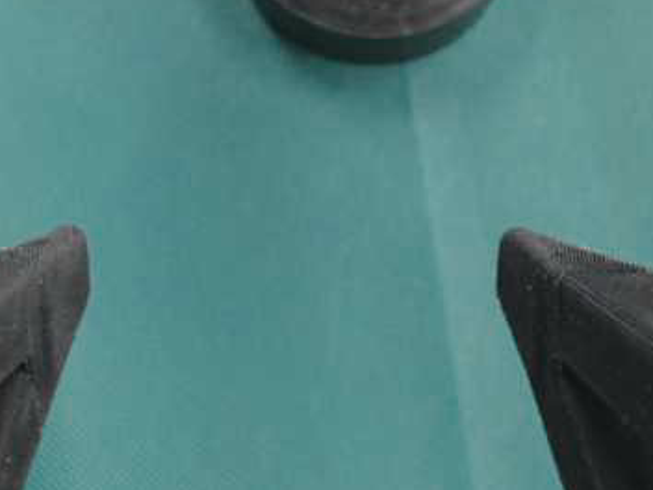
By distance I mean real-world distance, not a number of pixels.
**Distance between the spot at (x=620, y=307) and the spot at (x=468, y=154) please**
~166mm.

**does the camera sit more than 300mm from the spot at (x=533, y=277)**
Nope.

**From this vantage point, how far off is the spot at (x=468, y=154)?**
~288mm.

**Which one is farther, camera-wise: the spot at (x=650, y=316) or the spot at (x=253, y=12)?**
The spot at (x=253, y=12).

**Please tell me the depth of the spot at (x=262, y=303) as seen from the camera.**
~277mm.

